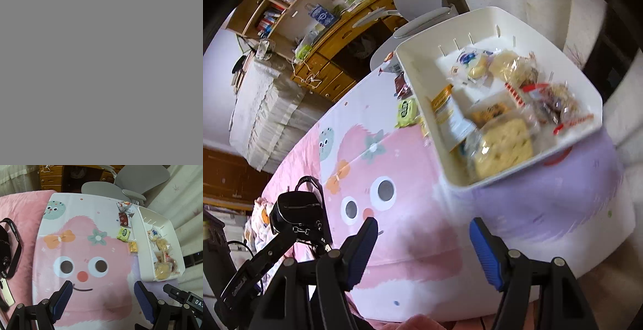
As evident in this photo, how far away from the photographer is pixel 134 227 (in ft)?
1.344

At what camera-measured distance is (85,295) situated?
266mm

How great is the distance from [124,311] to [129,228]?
344 mm

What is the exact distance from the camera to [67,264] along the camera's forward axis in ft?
0.958

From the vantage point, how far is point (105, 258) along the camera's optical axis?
1.099ft

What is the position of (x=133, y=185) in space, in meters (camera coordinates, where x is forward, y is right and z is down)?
(0.721, 0.289, -0.580)

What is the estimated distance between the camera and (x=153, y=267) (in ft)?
0.881

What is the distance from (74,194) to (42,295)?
1.501 ft

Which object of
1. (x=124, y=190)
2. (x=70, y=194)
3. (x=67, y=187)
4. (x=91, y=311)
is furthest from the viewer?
(x=67, y=187)

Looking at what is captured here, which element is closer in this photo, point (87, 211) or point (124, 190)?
point (87, 211)

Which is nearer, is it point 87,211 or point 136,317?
point 136,317

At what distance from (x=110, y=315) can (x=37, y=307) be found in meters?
0.276

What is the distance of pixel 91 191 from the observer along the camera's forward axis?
2.587 ft

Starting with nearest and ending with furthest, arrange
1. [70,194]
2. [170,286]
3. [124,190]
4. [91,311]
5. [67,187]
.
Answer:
[170,286]
[91,311]
[70,194]
[124,190]
[67,187]

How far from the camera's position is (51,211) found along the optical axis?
0.354 meters

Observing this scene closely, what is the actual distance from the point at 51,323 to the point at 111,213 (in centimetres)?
45.2

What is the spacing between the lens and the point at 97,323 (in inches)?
9.34

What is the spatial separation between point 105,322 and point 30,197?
0.847 m

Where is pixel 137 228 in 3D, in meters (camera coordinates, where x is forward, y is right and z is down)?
(0.381, 0.150, -0.082)

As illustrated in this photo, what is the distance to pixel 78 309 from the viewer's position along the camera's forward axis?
0.242 meters

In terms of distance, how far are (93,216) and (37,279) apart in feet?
1.057

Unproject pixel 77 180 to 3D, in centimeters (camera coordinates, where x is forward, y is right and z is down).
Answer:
(130.0, -38.7, -112.3)

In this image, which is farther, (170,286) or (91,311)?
(91,311)
